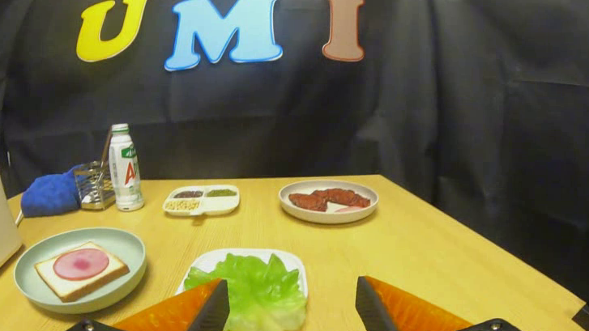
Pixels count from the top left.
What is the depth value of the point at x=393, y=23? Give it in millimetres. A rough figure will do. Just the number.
645

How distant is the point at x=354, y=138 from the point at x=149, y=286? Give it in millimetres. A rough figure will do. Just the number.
657

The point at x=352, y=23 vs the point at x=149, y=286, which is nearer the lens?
point at x=149, y=286

